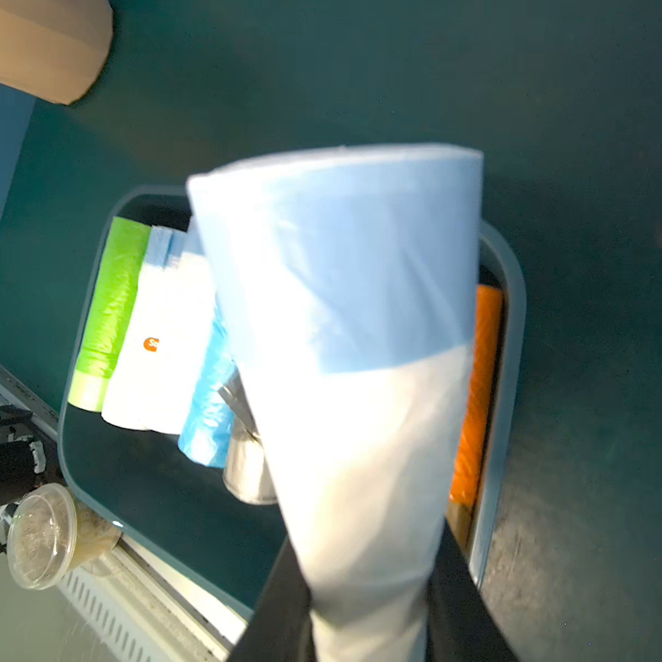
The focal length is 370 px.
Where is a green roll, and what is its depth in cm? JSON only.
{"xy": [127, 235], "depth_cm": 29.6}
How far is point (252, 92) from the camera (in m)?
0.373
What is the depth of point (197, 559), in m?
0.255
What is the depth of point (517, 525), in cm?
23.9
